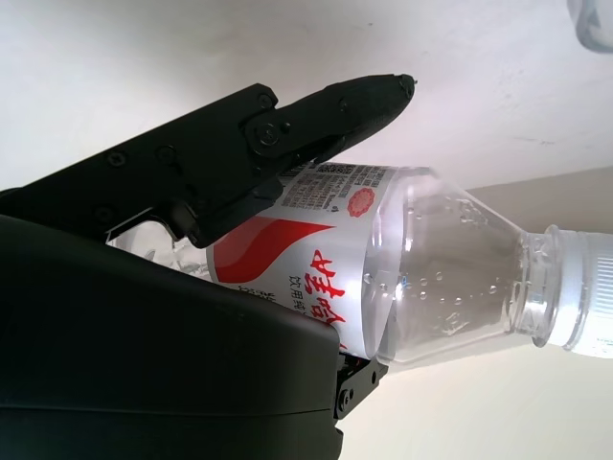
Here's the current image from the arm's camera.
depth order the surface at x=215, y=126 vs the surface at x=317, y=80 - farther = the surface at x=317, y=80
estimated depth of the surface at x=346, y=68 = 0.223 meters
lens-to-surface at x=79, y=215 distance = 0.066 meters
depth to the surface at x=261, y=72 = 0.209 meters
